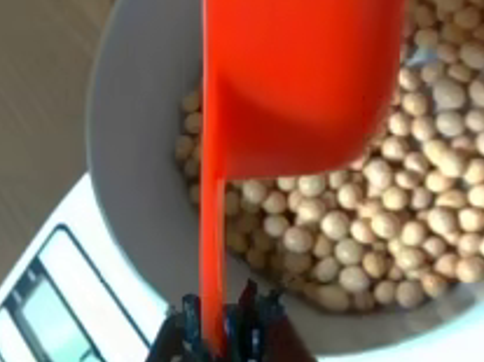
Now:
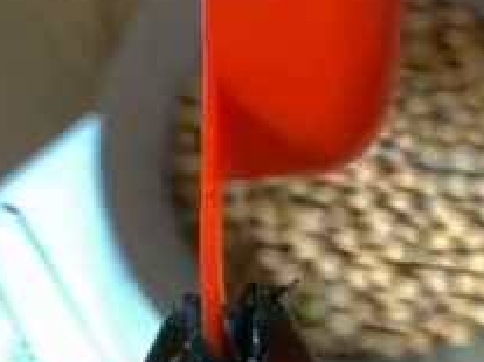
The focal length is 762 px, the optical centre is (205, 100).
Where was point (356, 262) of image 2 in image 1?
[359, 217]
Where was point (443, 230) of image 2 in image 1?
[439, 170]
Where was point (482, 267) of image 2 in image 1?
[483, 201]
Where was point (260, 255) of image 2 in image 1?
[266, 224]
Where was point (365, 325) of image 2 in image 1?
[374, 277]
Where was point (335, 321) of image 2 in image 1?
[346, 276]
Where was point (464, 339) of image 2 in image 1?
[473, 275]
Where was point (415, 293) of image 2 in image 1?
[419, 237]
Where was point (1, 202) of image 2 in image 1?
[55, 221]
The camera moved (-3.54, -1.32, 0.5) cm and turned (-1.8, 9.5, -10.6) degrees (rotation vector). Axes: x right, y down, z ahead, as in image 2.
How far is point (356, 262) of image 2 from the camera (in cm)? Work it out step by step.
In image 1: (359, 217)
Lens distortion: small
Without the rotation = (359, 217) rotated by (1.8, -9.5, 10.6) degrees = (210, 205)
Shift in x = 210 − 356 = -146 px
Pixels from centre = 210 − 205 = 5 px
Depth = (focal length × move right − pixels from centre × move ahead) ÷ shift = (762 × (-3.54) − 5 × 0.5) ÷ (-146) = (-2697.48 − 2.5) ÷ (-146) = -2699.98 ÷ (-146) = 18.5 cm
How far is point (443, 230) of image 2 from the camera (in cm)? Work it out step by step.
In image 1: (439, 170)
Lens distortion: small
Without the rotation = (439, 170) rotated by (1.8, -9.5, 10.6) degrees = (293, 173)
Shift in x = 293 − 443 = -150 px
Pixels from centre = 293 − 205 = 88 px
Depth = (focal length × move right − pixels from centre × move ahead) ÷ shift = (762 × (-3.54) − 88 × 0.5) ÷ (-150) = (-2697.48 − 44) ÷ (-150) = -2741.48 ÷ (-150) = 18.3 cm
